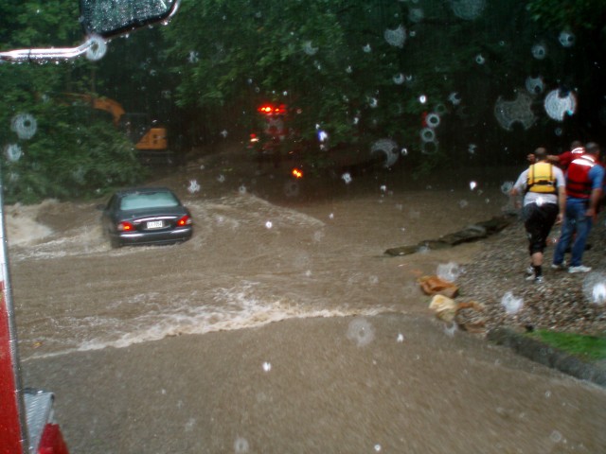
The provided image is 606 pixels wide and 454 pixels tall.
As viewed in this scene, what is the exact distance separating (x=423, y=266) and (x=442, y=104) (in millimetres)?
8989

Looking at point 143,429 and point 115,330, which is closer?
point 143,429

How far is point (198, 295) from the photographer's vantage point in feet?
33.8

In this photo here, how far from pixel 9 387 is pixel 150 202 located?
13519 mm

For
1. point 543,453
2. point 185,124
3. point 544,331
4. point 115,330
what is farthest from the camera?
point 185,124

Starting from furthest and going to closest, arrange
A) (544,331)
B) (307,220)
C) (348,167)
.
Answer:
1. (348,167)
2. (307,220)
3. (544,331)

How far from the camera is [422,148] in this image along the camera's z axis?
20.4 m

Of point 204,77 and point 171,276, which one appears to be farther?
point 204,77

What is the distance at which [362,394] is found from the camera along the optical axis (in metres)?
5.50

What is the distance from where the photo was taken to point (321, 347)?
22.8 ft

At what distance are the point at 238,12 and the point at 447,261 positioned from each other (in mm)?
10613

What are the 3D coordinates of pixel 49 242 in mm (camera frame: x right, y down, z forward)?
(-6575, 406, 17812)

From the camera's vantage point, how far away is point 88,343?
7930 mm

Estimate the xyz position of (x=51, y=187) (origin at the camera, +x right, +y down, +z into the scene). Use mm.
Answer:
(-8999, -1407, 24562)

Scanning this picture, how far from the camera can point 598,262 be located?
9.35 m

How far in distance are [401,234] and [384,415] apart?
10.5 m

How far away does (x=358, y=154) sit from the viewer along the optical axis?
26.2m

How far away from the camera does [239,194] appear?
876 inches

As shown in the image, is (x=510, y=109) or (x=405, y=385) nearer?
(x=405, y=385)

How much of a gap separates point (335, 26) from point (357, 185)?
6244 millimetres

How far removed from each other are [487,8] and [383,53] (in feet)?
10.5

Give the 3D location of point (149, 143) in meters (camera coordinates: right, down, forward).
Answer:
(-7.15, -3.89, 31.88)

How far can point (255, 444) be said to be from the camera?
470cm
